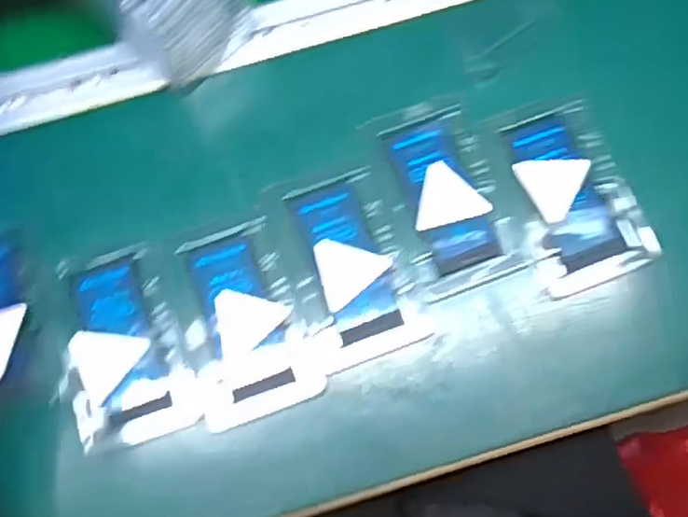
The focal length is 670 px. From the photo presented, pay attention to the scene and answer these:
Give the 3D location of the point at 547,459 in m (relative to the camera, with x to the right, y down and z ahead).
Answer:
(0.152, 0.149, 0.500)

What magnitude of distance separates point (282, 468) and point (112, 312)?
14.5 centimetres

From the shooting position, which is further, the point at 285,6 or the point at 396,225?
the point at 285,6

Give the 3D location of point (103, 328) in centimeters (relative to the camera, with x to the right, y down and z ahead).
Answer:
(-15.3, 4.4, 42.6)

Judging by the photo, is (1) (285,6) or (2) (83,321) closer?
(2) (83,321)

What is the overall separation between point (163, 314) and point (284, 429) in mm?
106

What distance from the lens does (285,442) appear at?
16.30 inches

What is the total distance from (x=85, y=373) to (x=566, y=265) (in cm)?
31.3

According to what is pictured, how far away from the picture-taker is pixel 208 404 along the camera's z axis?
16.38 inches

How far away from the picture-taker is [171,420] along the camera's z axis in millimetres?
415

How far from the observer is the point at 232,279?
1.412 ft

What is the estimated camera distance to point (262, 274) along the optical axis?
428mm

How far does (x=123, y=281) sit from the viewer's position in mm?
434

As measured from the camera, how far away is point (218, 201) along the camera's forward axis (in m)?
0.446

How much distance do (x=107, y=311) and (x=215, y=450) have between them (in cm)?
11.2

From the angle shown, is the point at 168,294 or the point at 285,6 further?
the point at 285,6

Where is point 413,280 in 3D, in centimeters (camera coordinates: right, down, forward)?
(4.5, 1.4, 43.2)

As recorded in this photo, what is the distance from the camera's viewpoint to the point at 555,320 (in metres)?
0.428

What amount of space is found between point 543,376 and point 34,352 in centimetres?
32.2

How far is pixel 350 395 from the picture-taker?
419mm

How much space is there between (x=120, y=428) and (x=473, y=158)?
0.282 metres
